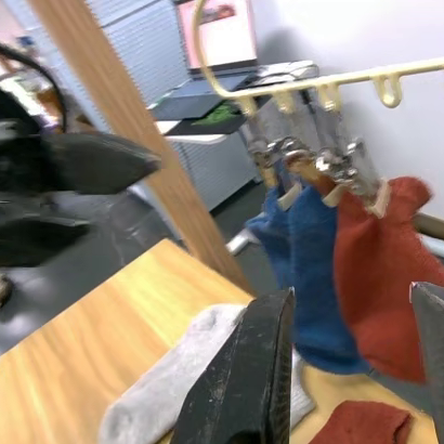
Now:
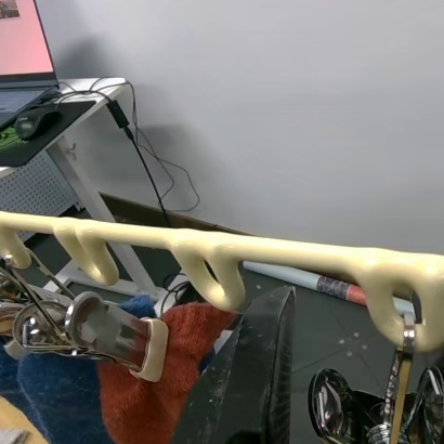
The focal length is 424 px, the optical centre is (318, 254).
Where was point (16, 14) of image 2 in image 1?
[233, 13]
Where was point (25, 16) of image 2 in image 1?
[239, 14]
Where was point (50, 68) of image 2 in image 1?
[253, 56]
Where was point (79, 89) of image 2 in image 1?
[275, 72]
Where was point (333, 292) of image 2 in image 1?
out of view
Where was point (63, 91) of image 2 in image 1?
[262, 75]
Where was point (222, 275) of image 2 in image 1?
moved
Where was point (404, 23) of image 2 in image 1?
out of view
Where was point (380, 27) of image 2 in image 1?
out of view
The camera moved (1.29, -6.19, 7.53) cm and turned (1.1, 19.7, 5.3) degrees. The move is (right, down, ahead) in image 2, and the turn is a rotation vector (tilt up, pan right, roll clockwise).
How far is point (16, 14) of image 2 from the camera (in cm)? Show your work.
In image 1: (233, 13)
Lens distortion: too large to triangulate
Estimated depth ~ 97.5 cm
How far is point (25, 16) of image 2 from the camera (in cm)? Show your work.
In image 1: (239, 14)
Lens distortion: too large to triangulate
Estimated depth ~ 97.1 cm
